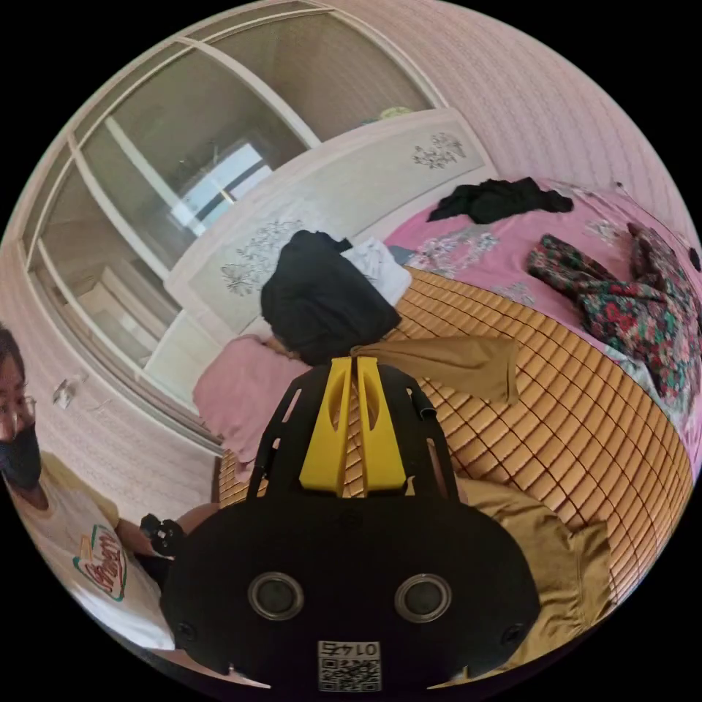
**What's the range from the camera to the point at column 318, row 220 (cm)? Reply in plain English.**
From where the picture was taken, the point at column 318, row 220 is about 85.3 cm away.

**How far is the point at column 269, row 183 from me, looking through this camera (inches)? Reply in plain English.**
Relative to the camera, the point at column 269, row 183 sits at a depth of 27.7 in.

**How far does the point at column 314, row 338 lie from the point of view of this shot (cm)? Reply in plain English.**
Seen from the camera, the point at column 314, row 338 lies at a depth of 57.1 cm.

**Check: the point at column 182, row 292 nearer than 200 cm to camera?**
Yep.

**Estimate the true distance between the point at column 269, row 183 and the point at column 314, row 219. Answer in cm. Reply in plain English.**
The point at column 269, row 183 and the point at column 314, row 219 sit about 29.0 cm from each other.

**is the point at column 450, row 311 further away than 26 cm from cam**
Yep.

